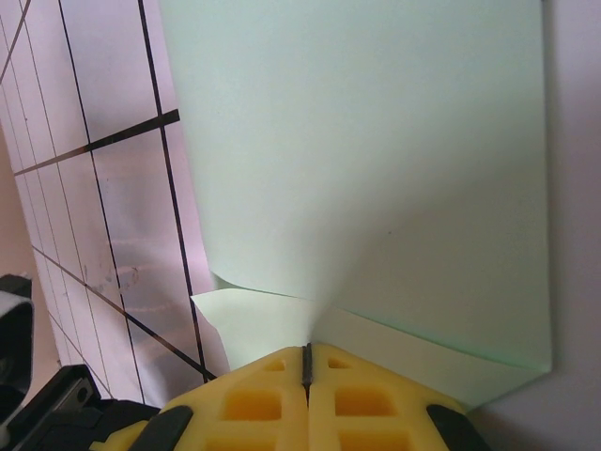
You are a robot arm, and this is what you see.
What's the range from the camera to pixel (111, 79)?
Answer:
6.3 in
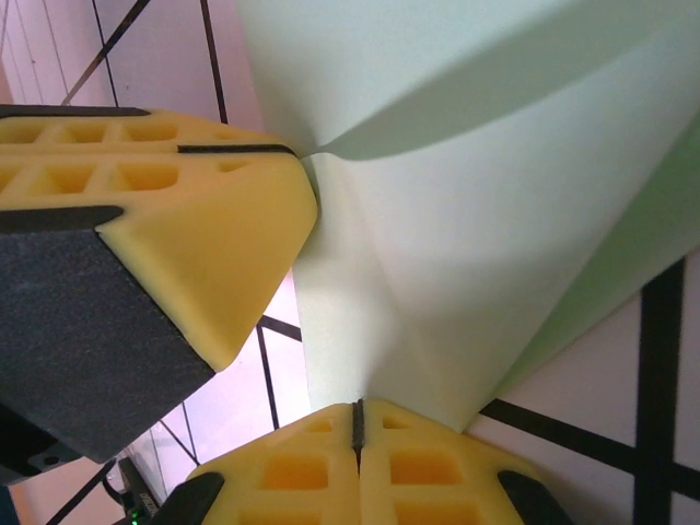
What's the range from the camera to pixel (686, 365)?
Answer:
1.9 in
